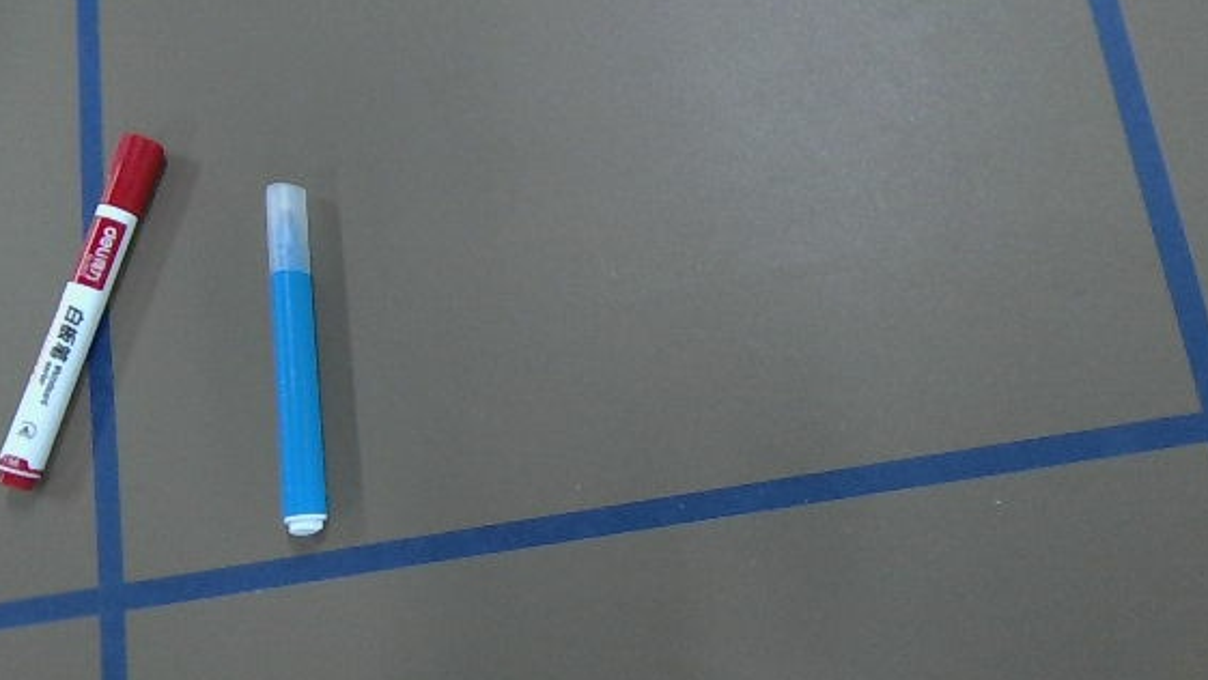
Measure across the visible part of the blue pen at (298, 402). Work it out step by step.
Actual span ≈ 13.5 cm
Edges: (285, 183), (306, 535)
Apparent span = √((306 − 285)² + (535 − 183)²) = 353 px
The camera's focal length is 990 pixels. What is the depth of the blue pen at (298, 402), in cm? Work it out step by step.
Distance from the camera = focal length × actual span / apparent span = 990 × 13.5 / 353 = 37.9 cm
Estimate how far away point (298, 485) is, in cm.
35.4
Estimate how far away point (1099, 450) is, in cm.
33.1
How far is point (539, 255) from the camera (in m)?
0.37
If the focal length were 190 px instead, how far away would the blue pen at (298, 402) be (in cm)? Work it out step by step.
Distance from the camera = focal length × actual span / apparent span = 190 × 13.5 / 353 = 7.3 cm
